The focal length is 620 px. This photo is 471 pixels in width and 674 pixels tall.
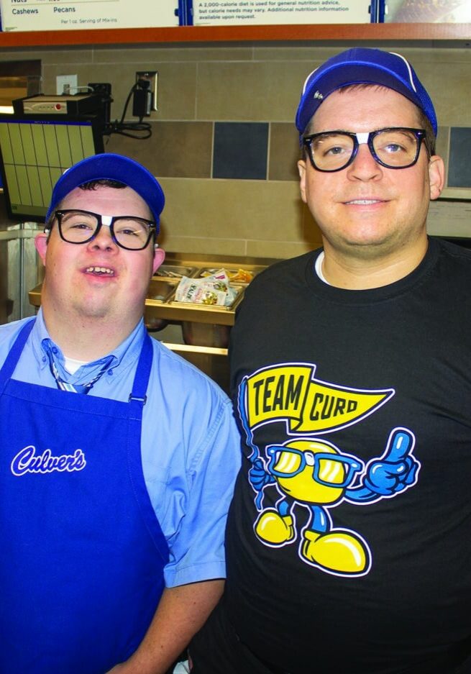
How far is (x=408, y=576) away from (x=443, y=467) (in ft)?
0.63

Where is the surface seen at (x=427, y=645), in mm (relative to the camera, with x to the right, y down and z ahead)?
(329, 529, 1065)

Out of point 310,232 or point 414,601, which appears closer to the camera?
point 414,601

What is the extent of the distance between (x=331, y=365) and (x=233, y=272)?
5.22 feet

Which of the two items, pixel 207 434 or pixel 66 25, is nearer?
pixel 207 434

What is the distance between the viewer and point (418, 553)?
1.04 metres

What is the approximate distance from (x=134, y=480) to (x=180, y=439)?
11 centimetres

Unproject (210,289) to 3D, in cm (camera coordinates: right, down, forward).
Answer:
(-9, -18, 233)

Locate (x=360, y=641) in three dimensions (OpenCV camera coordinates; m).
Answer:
(0.22, 0.53, 1.07)

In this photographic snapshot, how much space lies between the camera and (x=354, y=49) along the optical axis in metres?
1.25

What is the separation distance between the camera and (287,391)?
1146 mm

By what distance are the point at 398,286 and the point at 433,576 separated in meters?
0.50

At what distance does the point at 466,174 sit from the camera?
8.36ft

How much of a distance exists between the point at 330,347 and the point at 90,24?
1.83 meters

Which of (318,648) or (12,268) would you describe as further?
(12,268)

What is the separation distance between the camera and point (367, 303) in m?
1.15

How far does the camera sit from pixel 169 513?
119 centimetres

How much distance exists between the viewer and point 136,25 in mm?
2291

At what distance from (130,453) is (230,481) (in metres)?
0.22

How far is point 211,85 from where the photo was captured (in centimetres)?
269

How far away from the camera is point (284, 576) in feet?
3.64
